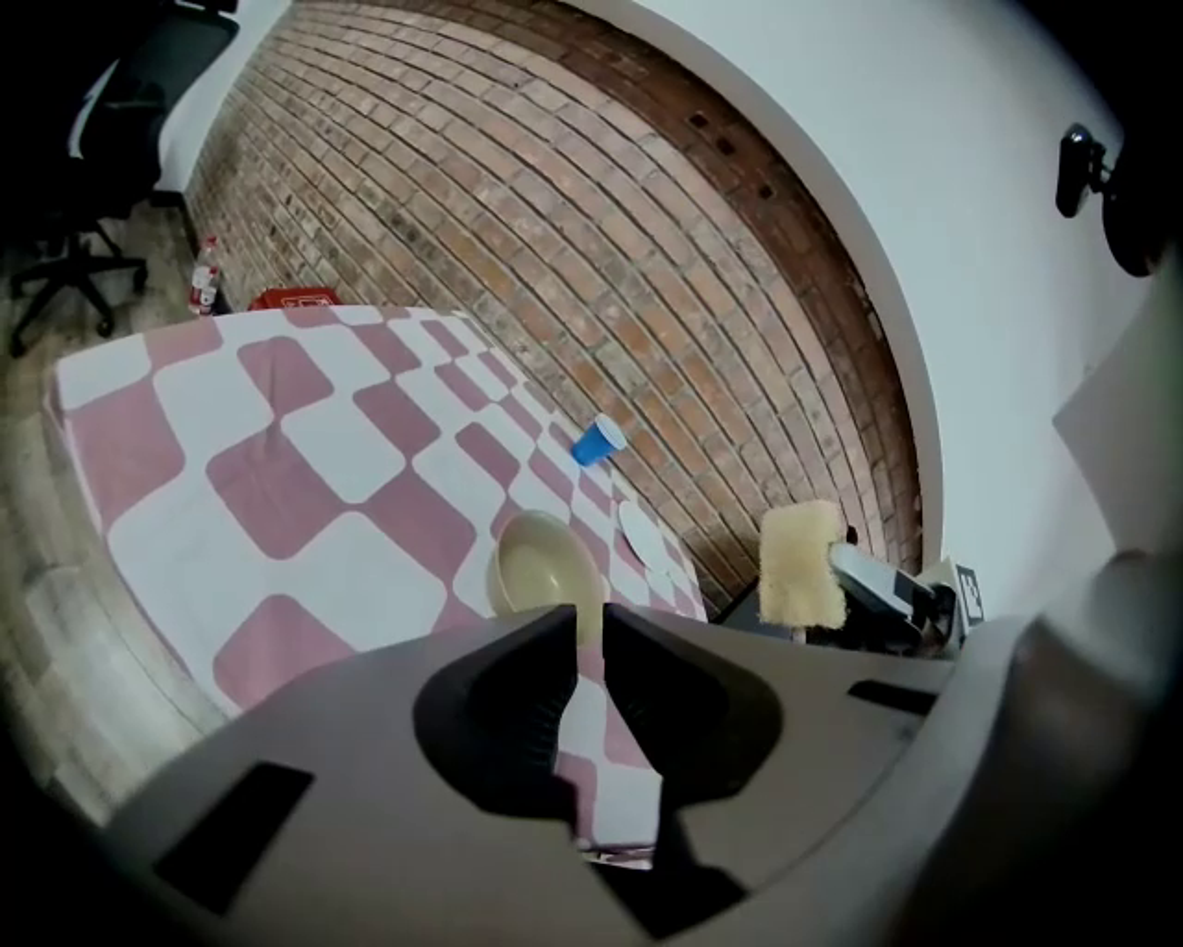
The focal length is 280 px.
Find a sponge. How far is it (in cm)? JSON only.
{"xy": [799, 583], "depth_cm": 16.0}
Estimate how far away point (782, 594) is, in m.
0.17
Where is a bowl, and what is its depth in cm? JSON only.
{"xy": [544, 566], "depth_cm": 25.1}
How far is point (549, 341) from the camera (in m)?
0.54
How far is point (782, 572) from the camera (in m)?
0.17
